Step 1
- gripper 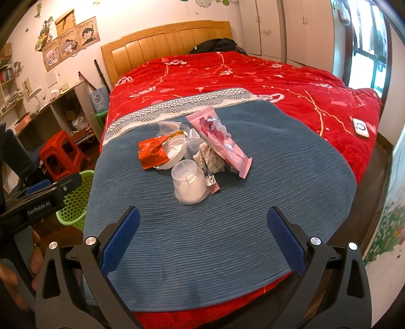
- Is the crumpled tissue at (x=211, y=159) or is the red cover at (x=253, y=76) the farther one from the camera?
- The red cover
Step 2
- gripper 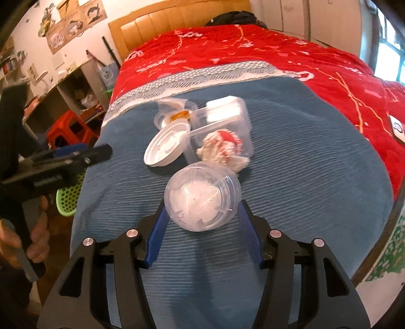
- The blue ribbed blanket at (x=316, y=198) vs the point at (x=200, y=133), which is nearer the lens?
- The blue ribbed blanket at (x=316, y=198)
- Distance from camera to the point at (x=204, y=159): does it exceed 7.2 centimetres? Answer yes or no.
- Yes
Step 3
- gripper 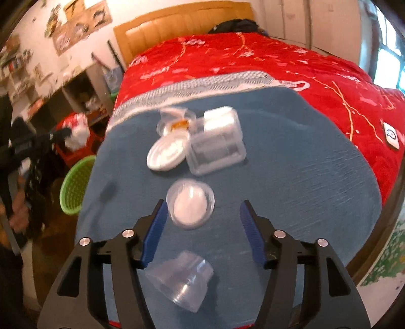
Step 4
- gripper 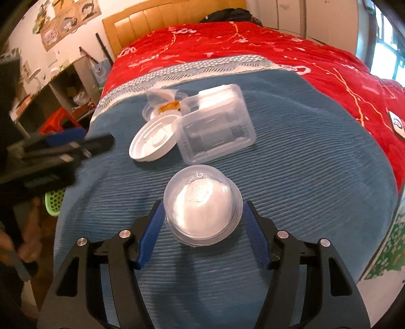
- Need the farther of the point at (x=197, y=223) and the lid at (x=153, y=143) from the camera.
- The lid at (x=153, y=143)
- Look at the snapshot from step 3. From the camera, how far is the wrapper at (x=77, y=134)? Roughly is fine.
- 17 centimetres
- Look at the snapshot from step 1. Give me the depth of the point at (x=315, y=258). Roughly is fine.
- 5 centimetres
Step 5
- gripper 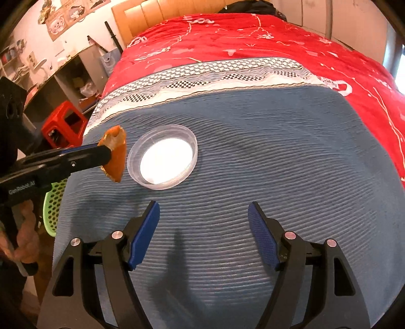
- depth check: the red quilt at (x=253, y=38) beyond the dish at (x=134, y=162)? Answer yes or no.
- Yes
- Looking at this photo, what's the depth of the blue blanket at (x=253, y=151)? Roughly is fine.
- 18 centimetres
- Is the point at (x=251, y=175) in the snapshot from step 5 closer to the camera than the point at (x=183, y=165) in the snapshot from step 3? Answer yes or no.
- Yes
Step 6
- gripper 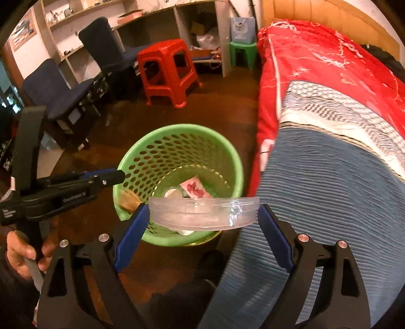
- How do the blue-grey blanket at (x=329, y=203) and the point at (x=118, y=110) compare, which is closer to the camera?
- The blue-grey blanket at (x=329, y=203)
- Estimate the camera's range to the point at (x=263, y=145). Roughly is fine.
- 24 centimetres
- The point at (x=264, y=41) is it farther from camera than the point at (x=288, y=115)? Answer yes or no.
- Yes
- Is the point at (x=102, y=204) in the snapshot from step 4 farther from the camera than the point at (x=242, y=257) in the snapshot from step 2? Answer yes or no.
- Yes
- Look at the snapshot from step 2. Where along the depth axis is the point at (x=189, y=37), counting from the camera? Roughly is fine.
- 109 centimetres
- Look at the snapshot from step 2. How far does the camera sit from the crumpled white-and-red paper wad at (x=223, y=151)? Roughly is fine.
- 17 centimetres
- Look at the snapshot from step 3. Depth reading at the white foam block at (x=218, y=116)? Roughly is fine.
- 30 centimetres
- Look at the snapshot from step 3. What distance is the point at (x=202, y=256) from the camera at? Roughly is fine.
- 16 centimetres
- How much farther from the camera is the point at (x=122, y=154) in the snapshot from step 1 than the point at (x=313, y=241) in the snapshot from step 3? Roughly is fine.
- 26 centimetres
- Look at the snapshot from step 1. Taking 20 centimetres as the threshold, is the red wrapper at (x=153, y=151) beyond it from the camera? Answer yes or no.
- Yes
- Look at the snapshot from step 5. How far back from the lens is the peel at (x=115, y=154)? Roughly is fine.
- 13 centimetres
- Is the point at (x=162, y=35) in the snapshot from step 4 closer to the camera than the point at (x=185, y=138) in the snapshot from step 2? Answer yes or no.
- No
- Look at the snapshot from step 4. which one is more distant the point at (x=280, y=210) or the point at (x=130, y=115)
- The point at (x=130, y=115)
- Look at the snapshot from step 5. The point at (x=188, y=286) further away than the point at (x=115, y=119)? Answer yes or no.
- No
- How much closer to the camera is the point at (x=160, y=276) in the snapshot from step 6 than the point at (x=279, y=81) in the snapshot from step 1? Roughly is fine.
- 22 centimetres
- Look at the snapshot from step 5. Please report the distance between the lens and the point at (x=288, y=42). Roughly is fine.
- 48 centimetres
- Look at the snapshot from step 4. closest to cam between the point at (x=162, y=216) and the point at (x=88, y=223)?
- The point at (x=162, y=216)
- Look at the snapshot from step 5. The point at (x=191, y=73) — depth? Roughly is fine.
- 34 centimetres
